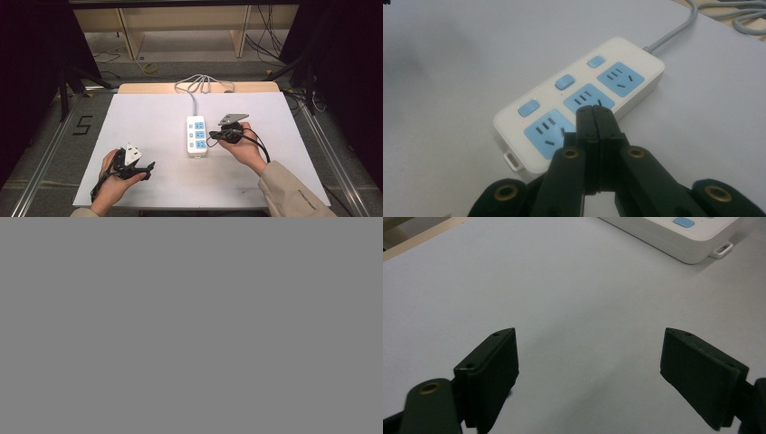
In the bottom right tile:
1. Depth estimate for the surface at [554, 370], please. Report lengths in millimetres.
162 mm
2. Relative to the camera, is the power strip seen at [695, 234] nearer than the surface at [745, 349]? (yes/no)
No
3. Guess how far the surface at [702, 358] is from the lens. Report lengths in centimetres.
7.2 cm
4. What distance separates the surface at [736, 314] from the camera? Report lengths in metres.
0.157 m
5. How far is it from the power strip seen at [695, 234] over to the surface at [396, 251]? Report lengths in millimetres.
500 mm
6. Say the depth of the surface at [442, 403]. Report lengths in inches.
2.2 in
